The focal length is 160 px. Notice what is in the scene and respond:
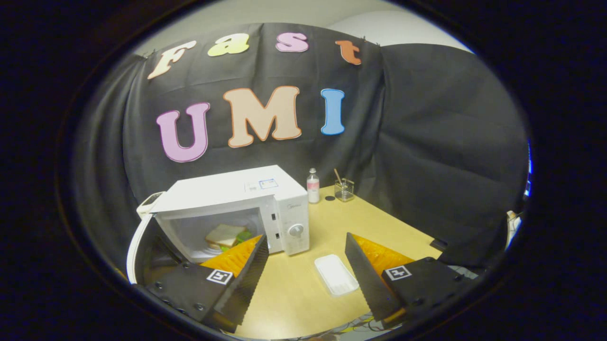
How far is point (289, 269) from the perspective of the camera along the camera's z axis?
0.36 meters

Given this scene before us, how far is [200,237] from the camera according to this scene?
0.39m

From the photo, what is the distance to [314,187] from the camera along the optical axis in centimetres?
72.3

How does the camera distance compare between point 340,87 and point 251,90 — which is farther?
point 340,87

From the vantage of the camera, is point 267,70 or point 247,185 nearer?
point 247,185

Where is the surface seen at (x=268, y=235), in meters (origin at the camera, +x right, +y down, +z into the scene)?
(-0.095, 0.186, 0.375)

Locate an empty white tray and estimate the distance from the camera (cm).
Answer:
(336, 273), 30.5 cm

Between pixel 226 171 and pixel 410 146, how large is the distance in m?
1.07

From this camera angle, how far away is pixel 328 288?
0.890ft

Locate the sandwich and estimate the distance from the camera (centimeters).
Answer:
(225,235), 41.8 centimeters

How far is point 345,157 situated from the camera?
2.971 ft

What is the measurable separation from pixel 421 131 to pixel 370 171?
1.638 feet

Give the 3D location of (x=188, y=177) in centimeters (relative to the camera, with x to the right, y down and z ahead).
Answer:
(-57.0, 1.6, 60.3)

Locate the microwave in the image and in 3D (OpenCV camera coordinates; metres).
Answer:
(246, 199), at (-0.129, 0.065, 0.326)

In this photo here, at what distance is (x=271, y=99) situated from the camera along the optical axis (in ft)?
2.05

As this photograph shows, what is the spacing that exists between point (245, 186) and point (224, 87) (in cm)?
54.9

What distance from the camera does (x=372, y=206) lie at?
2.201 ft

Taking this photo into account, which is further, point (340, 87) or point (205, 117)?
point (340, 87)

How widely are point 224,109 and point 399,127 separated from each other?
1029mm

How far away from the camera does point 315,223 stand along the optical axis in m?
0.58
